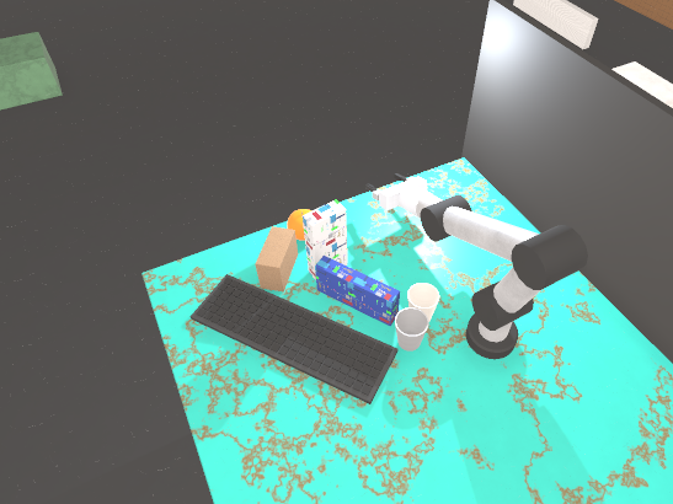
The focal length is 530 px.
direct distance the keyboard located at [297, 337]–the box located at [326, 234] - 23 cm
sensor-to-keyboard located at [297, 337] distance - 113 cm
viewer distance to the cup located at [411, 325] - 113 cm
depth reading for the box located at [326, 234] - 114 cm
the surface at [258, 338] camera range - 113 cm
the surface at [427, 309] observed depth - 109 cm
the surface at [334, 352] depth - 110 cm
